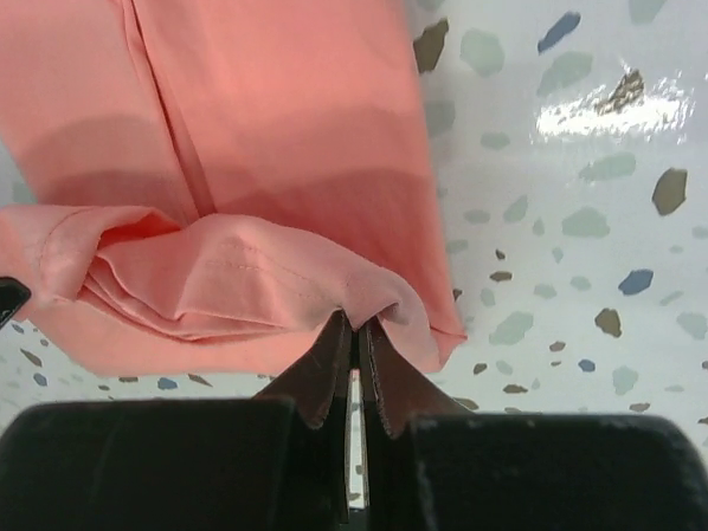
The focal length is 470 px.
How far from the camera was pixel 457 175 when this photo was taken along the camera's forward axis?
20.3 centimetres

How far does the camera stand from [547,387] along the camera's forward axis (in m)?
0.260

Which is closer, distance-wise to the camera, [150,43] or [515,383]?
[150,43]

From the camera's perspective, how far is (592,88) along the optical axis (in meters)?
0.172

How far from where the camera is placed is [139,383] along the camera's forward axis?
0.345 metres

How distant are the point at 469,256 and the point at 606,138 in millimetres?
77

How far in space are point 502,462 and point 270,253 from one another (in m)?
0.128

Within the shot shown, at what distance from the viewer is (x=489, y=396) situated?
274mm

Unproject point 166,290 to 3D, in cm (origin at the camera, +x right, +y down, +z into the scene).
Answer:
(-6.7, 0.9, 16.7)

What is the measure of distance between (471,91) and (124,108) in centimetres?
15.4

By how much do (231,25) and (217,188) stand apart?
7.2 centimetres

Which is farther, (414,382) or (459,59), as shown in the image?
(459,59)

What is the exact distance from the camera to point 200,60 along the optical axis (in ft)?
0.637

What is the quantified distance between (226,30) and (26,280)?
138 mm

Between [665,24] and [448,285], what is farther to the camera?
[448,285]

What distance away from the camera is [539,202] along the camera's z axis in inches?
7.95

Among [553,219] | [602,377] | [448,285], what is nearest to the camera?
[553,219]

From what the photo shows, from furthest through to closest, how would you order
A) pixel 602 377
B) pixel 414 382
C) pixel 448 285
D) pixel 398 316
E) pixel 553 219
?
pixel 602 377 > pixel 448 285 > pixel 553 219 > pixel 398 316 > pixel 414 382

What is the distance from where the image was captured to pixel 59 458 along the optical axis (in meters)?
0.032

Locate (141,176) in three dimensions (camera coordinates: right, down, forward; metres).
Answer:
(-0.104, -0.043, 0.228)

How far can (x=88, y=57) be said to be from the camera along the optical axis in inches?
8.05

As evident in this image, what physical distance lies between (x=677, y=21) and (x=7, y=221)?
0.264m

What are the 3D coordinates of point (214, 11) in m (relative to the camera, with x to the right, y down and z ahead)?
(-0.055, -0.100, 0.183)
